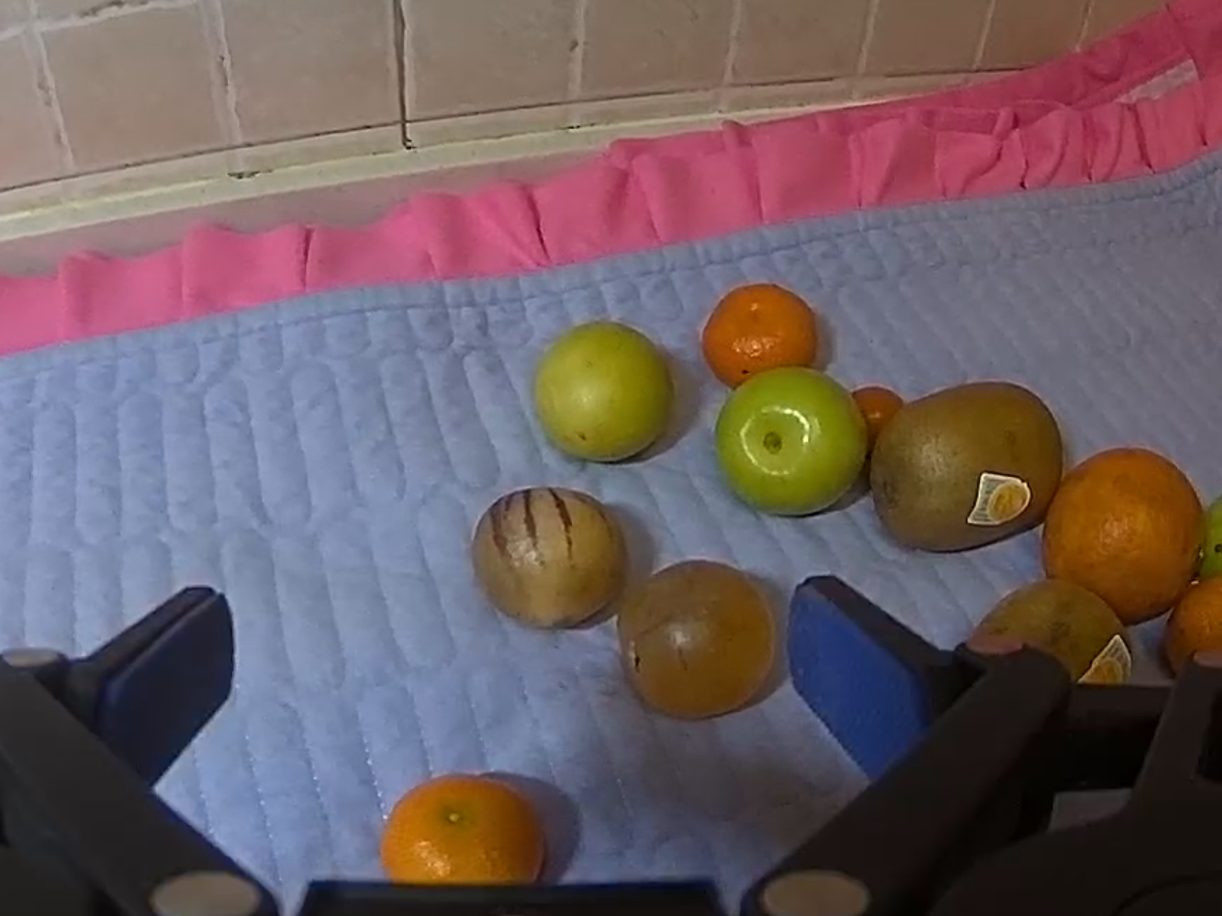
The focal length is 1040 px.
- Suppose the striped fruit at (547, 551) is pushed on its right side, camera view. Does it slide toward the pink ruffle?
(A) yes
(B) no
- (B)
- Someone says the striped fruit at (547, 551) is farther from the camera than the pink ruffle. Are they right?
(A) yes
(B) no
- (B)
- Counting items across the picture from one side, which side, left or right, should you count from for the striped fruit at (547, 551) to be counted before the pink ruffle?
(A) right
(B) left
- (B)
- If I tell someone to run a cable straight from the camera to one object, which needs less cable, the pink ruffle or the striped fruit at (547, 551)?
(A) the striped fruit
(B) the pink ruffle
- (A)
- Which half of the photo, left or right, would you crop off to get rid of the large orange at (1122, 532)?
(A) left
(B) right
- (B)
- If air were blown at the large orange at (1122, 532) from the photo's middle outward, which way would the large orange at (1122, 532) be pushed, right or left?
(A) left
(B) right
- (B)
